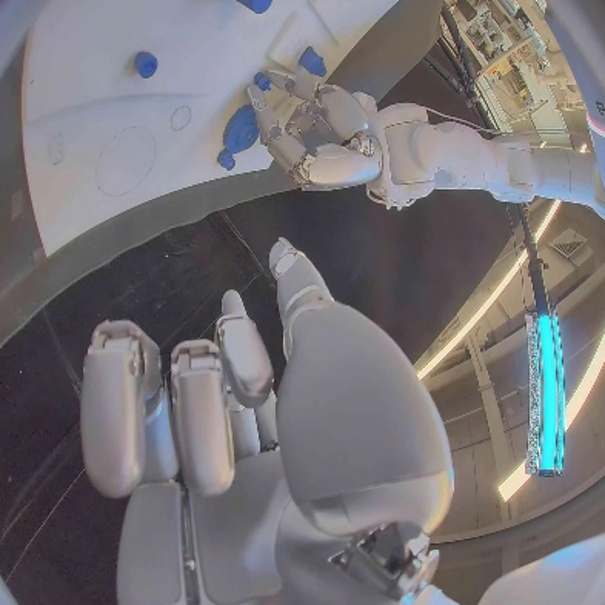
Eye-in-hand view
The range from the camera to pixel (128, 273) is 58 centimeters.
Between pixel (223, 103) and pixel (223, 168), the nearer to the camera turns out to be pixel (223, 103).
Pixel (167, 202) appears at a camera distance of 23 centimeters.
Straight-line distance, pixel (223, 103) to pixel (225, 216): 85 centimeters.
